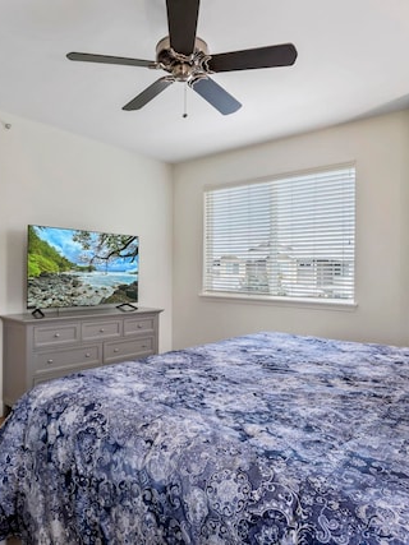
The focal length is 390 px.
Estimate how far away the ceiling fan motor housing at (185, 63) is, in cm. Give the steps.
Edge pixels: (155, 58), (209, 58)
Physical span ≈ 28.6 cm
Span in the image = 209 − 155 = 54 px
Distance = focal length × physical span / span in the image = 390 × 28.6 / 54 = 206.6 cm
